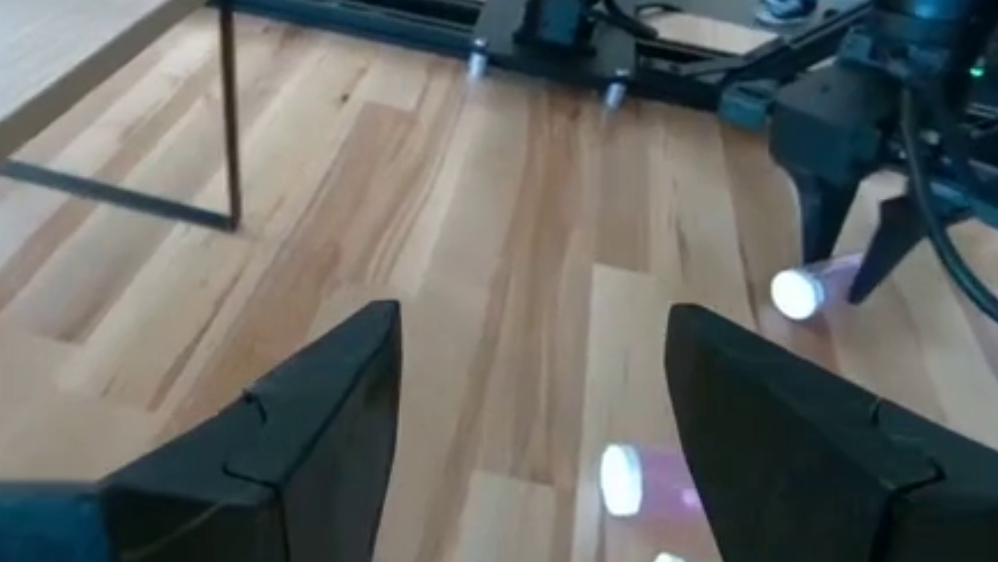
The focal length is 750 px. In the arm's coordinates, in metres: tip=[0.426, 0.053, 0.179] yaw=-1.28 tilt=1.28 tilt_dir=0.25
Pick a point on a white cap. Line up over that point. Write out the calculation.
White cap: pixel (799, 294)
Where the gripper would land: below the picture
Gap right in the picture ~ 0.182 m
Gap up in the picture ~ 0.214 m
Picture right, in the arm's axes = (cos(yaw), sin(yaw)) = (cos(-1.28), sin(-1.28)) = (0.287, -0.958)
Picture up, in the arm's axes = (-sin(yaw), cos(yaw)) = (0.958, 0.287)
Move = gap right * picture right + gap up * picture up = 0.182 * (0.287, -0.958) + 0.214 * (0.958, 0.287) = (0.257, -0.113) m
Target = tip + move = (0.426, 0.053) + (0.257, -0.113) = (0.683, -0.060) m
Length of the move = sqrt(0.257**2 + (-0.113)**2) = 0.281 m
Lined up before moving (within 0.02 m)? 0.281 >= 0.02, so no
